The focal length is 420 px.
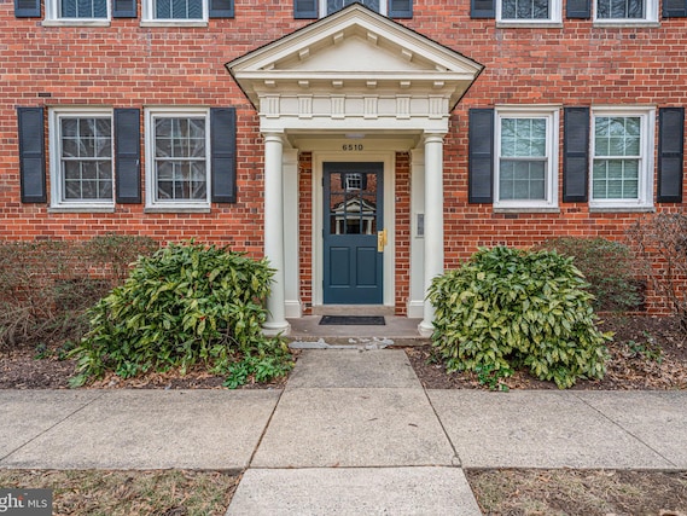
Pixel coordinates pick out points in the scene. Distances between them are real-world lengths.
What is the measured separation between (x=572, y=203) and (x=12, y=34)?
29.2 feet

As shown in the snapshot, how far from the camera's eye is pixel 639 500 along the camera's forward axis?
2338 millimetres

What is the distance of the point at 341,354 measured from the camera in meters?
5.12

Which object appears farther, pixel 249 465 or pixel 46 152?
pixel 46 152

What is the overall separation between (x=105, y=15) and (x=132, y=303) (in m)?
4.88

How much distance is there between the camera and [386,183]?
6.83 meters

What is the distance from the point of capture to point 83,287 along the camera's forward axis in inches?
219

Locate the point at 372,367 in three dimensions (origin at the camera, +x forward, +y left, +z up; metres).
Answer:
(4.66, -0.33, -1.23)

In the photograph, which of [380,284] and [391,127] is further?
[380,284]

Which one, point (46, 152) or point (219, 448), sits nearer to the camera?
point (219, 448)

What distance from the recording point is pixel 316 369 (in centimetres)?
465

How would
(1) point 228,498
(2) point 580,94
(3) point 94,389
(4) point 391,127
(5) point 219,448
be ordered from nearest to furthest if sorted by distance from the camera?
(1) point 228,498 → (5) point 219,448 → (3) point 94,389 → (4) point 391,127 → (2) point 580,94

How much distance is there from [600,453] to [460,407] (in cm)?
109

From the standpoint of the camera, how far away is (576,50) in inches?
247

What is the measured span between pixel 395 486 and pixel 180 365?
2891 mm

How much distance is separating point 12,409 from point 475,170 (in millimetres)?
6190

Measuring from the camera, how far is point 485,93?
6.35 meters

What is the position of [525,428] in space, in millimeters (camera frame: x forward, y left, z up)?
(3226, -1429, -1333)

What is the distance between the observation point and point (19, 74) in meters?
6.44

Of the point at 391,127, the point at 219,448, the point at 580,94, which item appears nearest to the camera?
the point at 219,448

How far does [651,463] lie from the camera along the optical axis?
2707 mm

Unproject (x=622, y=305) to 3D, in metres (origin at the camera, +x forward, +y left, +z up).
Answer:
(5.41, -3.69, -0.62)

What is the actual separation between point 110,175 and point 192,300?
3.51 metres
